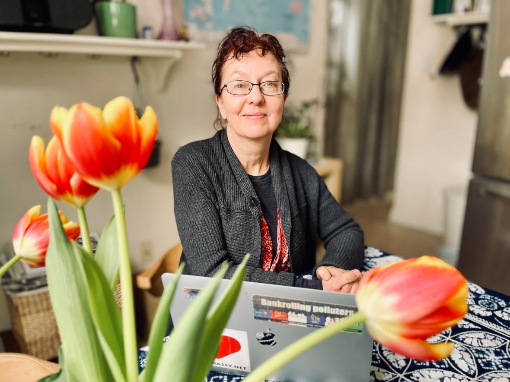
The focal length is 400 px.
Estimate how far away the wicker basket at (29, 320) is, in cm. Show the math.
Endpoints: (28, 291), (43, 359)
Actual span ≈ 28.4 cm
Span in pixels = √((43 − 28)² + (359 − 291)²) = 70 px
Depth = focal length × actual span ÷ span in pixels = 400 × 28.4 ÷ 70 = 162.3 cm
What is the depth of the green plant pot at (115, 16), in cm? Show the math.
Endpoints: (95, 19), (136, 19)
Actual span ≈ 17.2 cm
Span in pixels = 136 − 95 = 41 px
Depth = focal length × actual span ÷ span in pixels = 400 × 17.2 ÷ 41 = 167.8 cm
